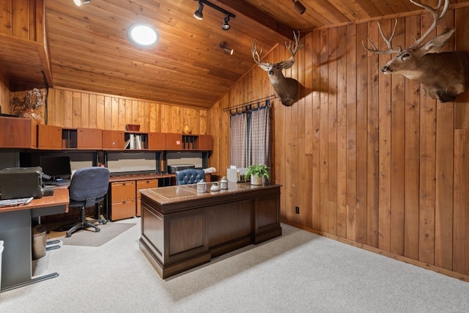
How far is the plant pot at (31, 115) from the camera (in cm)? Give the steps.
Endpoints: (22, 112), (42, 121)
Physical size ≈ 34.7 cm
Apparent size = √((42 - 22)² + (121 - 112)²) = 22 px
Focal length ≈ 220 px
Distance from the camera = focal length · physical size / apparent size = 220 · 34.7 / 22 = 347.0 cm
